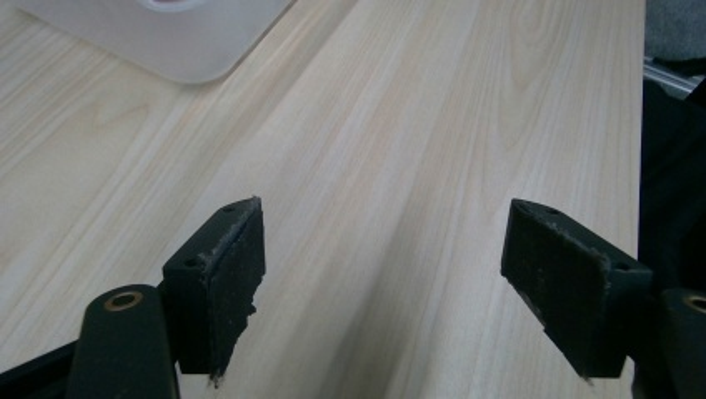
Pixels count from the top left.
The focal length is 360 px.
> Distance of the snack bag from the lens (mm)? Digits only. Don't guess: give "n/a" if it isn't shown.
n/a
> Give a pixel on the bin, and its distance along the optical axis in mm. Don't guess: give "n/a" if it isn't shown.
(x=175, y=42), 143 millimetres
